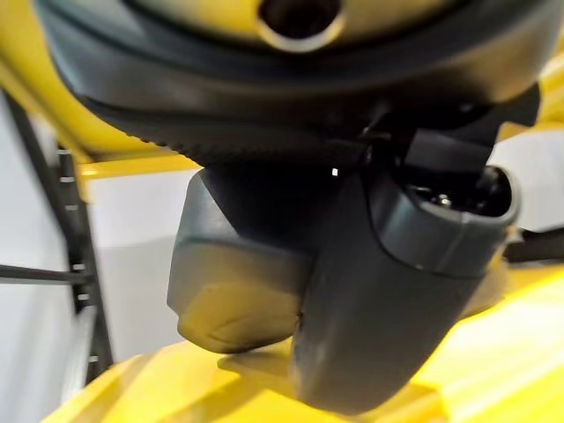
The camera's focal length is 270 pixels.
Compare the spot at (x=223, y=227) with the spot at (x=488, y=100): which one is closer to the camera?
The spot at (x=488, y=100)
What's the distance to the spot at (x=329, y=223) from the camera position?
7.4 centimeters
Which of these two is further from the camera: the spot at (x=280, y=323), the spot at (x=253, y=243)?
The spot at (x=280, y=323)
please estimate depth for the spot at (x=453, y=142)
5.5 centimeters
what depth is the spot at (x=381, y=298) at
6.4 centimeters
